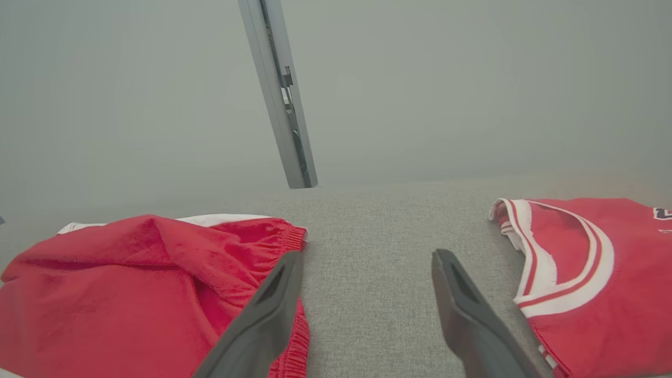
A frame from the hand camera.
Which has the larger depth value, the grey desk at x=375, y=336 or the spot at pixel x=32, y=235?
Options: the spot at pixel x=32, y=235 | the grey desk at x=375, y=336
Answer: the spot at pixel x=32, y=235
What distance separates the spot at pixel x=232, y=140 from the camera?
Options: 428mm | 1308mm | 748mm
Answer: 748mm
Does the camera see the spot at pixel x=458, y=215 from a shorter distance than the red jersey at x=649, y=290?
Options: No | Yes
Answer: No
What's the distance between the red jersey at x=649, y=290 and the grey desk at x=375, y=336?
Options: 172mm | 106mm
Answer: 172mm
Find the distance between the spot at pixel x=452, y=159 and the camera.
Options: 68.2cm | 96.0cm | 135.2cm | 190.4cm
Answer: 68.2cm
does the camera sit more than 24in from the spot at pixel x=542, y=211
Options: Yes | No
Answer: No
